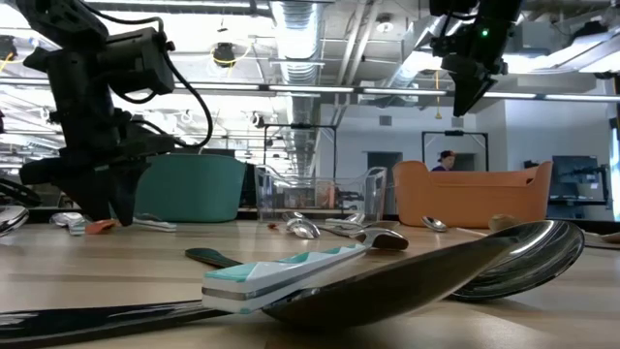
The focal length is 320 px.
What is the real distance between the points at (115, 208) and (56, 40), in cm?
20.2
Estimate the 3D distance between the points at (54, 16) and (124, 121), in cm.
12.7
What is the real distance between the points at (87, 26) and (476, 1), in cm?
53.7
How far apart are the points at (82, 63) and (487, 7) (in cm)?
55.1
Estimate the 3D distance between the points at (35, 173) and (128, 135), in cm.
10.9
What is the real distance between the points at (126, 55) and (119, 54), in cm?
0.8
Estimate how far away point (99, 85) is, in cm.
37.0
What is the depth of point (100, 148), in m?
0.36
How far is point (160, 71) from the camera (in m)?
0.37
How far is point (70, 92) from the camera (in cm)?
35.3
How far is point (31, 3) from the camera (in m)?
0.36
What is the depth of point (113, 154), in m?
0.36
